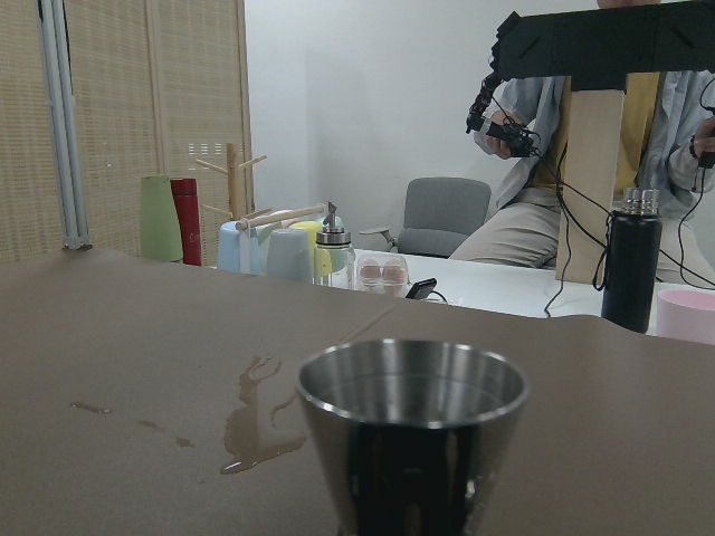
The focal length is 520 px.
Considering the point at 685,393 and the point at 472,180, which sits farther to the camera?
the point at 472,180

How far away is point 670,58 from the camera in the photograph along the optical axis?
0.955 metres

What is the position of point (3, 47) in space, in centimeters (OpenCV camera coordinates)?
(-83.1, -52.5, 120.9)

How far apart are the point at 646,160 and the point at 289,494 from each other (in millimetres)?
1420

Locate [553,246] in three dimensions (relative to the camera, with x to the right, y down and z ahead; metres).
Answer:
(0.535, -0.068, 1.424)

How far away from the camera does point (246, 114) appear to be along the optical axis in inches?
81.24

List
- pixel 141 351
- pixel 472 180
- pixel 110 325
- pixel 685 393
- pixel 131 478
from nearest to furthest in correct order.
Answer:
pixel 131 478 → pixel 685 393 → pixel 141 351 → pixel 110 325 → pixel 472 180

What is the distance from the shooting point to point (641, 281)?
794 millimetres

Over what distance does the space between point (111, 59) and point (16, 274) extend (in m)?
0.969

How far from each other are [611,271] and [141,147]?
139.0 cm

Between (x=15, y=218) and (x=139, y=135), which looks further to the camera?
(x=139, y=135)

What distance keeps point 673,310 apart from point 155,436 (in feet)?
1.769

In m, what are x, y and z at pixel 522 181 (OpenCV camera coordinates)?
(0.491, -0.268, 1.554)

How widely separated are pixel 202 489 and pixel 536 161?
1.455 m

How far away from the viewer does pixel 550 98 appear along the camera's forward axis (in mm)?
1494

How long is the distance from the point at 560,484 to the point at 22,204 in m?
1.398

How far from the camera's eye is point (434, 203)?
244.8cm

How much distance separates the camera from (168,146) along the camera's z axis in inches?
67.55

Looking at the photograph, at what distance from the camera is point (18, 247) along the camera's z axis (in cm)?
128.9

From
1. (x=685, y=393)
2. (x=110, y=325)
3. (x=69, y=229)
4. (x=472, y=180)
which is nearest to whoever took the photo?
(x=685, y=393)

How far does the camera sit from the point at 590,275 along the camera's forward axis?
109.9 centimetres

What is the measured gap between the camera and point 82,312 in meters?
0.591

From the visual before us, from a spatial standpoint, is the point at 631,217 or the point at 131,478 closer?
the point at 131,478
